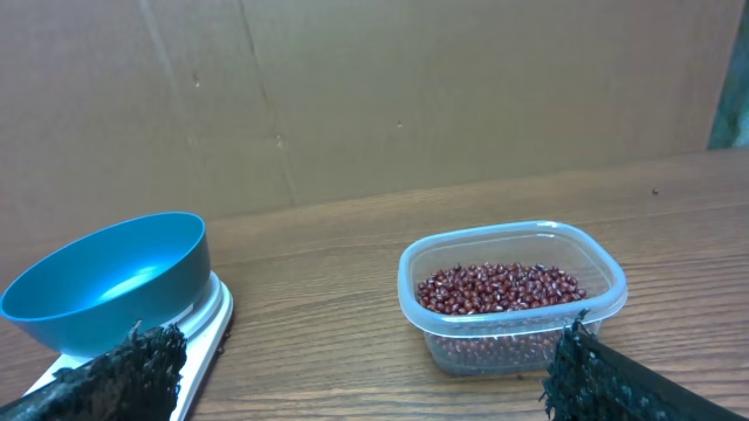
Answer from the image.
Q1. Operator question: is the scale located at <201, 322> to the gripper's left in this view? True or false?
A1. true

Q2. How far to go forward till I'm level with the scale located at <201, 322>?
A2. About 20.3 cm.

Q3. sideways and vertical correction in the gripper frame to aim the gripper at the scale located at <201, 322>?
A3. Left 15.9 cm, down 17.1 cm.

